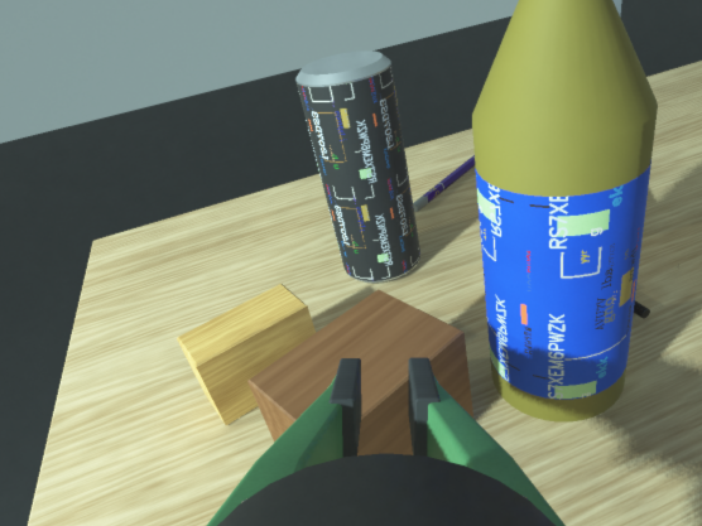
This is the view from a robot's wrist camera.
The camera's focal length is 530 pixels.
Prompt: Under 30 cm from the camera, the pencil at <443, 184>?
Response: nope

